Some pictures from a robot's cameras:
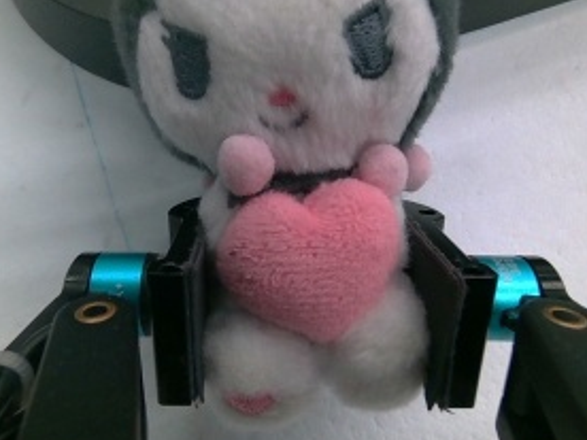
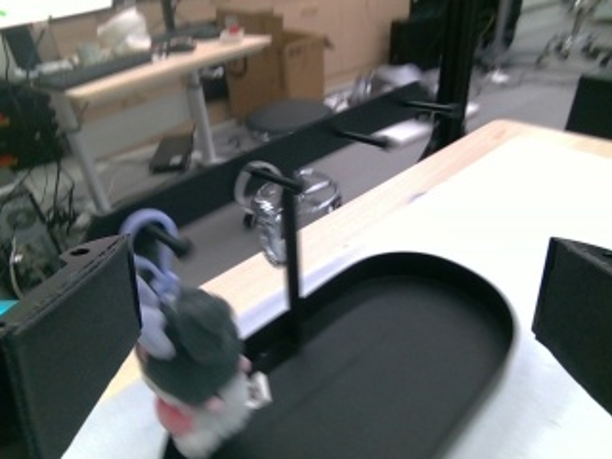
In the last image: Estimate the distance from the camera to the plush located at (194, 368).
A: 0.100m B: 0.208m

B

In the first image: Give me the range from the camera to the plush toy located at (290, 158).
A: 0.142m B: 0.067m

B

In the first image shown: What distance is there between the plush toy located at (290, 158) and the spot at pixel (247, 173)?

0.007m

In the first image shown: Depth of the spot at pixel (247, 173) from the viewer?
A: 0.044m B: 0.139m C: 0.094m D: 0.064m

D

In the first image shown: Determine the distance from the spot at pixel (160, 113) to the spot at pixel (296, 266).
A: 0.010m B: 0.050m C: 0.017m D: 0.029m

D

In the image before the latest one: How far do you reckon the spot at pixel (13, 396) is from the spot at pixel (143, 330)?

0.022m

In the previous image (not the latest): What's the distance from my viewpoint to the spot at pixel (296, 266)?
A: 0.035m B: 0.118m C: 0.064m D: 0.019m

C

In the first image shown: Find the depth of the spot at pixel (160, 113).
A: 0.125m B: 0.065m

B

